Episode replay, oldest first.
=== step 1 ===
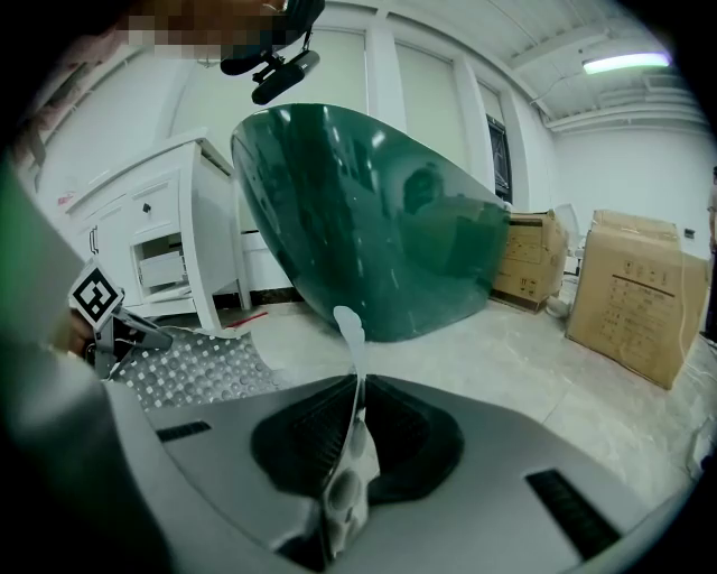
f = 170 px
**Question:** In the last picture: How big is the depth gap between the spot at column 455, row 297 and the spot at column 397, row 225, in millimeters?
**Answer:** 232

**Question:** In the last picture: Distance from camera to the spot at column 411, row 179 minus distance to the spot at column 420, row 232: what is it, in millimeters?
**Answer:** -70

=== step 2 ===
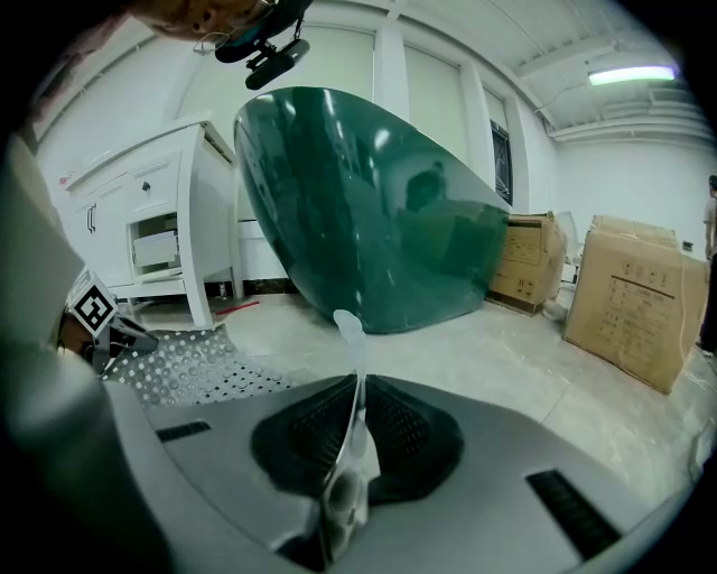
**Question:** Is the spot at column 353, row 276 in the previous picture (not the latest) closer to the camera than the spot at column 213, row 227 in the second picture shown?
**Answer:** yes

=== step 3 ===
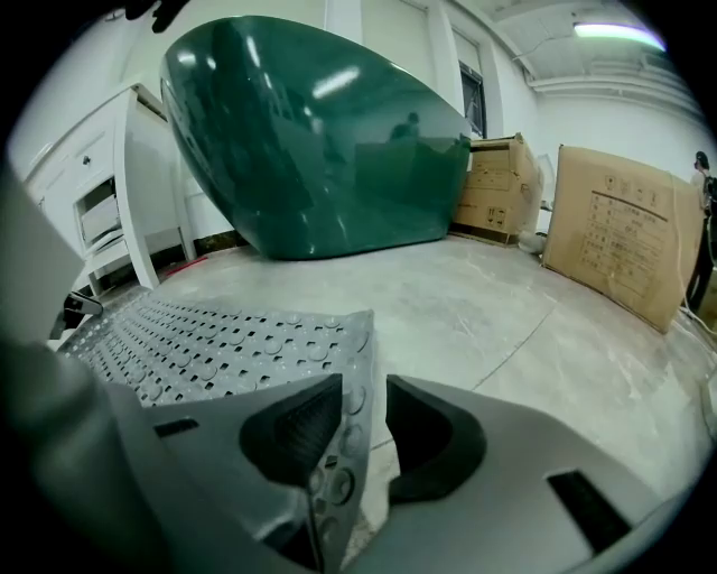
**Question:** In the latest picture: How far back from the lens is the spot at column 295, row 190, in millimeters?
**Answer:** 366

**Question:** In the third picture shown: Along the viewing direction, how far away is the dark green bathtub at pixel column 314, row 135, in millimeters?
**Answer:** 293

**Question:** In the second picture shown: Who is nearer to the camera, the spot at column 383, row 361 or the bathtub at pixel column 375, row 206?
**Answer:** bathtub at pixel column 375, row 206

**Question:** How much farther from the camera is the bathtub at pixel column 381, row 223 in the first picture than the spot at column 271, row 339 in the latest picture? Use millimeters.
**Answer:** 178

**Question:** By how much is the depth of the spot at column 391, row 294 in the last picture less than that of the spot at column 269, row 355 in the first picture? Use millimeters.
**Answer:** 214

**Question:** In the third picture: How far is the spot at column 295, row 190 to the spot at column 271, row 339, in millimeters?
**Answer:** 350

